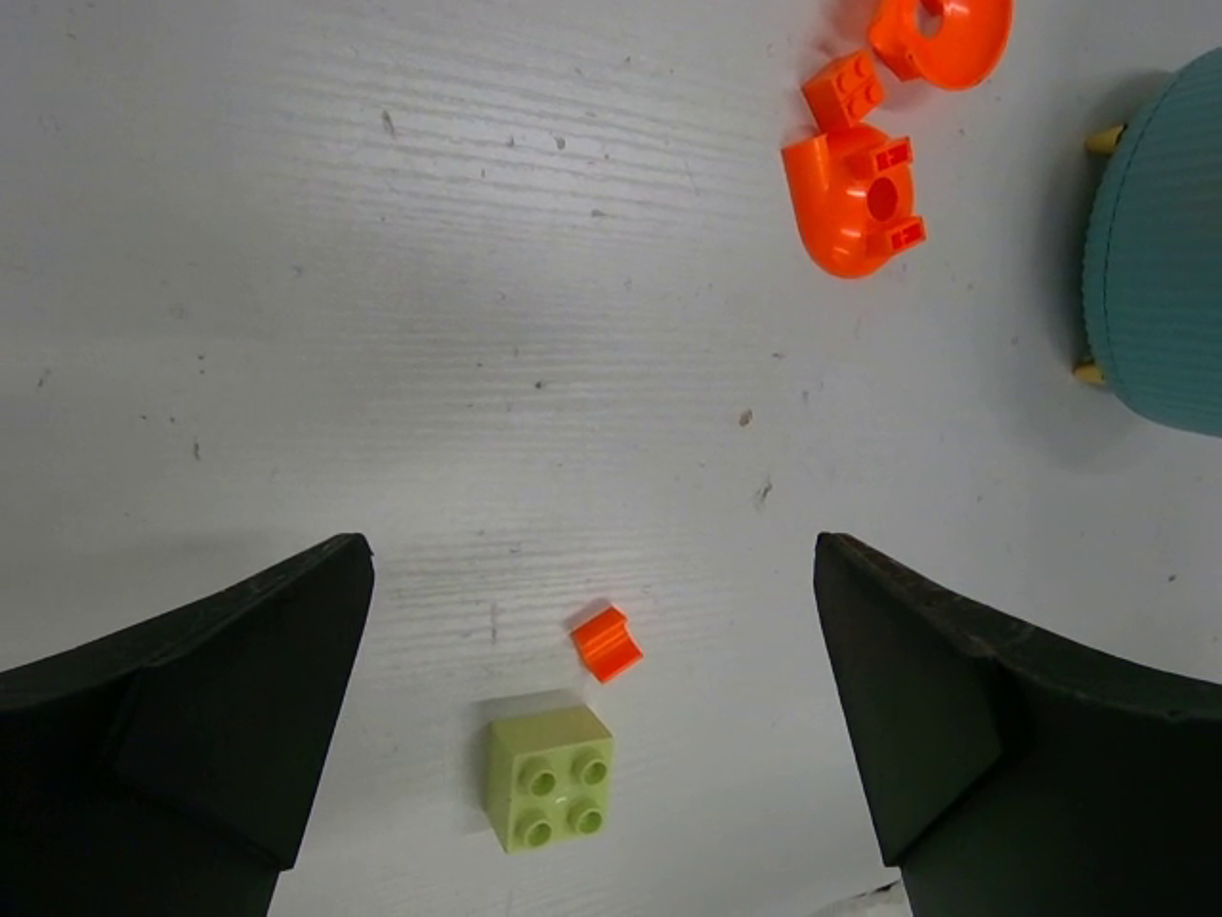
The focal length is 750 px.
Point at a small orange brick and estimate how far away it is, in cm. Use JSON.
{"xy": [842, 90], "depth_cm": 21.4}
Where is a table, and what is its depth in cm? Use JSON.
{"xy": [287, 287], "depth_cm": 17.2}
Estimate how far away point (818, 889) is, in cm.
30.4
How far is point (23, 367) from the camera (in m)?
0.153
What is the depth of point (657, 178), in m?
0.208
